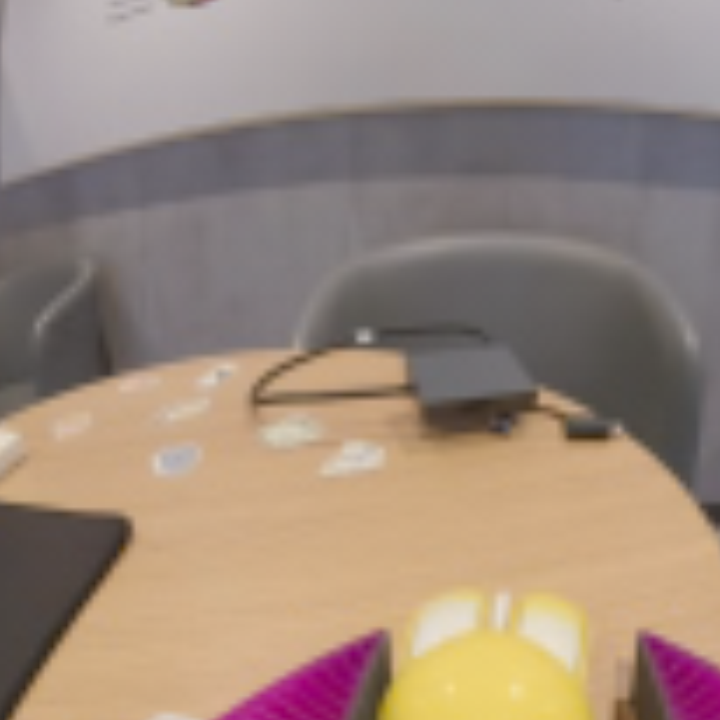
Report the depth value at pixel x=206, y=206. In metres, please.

1.462 metres

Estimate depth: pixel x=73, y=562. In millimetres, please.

266 millimetres

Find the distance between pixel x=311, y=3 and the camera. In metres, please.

1.182 metres

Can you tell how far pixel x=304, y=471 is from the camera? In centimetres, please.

33.8 centimetres

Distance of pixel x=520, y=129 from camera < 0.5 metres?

No

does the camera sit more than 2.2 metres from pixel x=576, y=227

No

